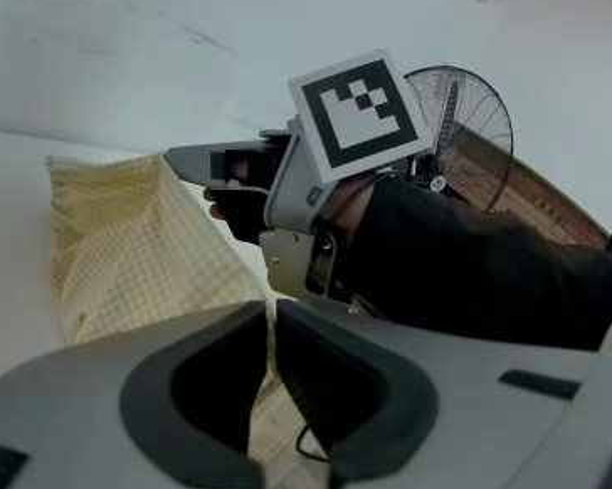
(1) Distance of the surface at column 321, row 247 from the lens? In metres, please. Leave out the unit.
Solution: 0.179
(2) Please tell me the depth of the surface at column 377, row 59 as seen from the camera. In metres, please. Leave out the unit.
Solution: 0.117
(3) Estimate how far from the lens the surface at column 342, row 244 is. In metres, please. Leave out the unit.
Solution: 0.173
